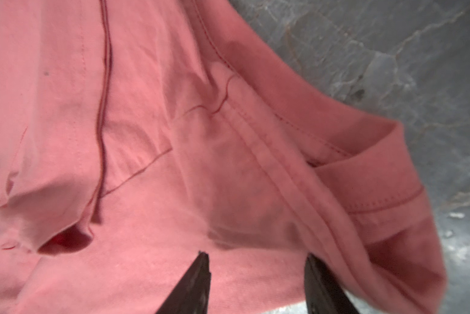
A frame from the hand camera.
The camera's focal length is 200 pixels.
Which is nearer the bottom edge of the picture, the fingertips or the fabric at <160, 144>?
The fingertips
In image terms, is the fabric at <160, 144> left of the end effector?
Yes
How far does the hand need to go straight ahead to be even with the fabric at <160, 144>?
~33 millimeters
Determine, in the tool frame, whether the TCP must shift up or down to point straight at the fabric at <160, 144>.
Up
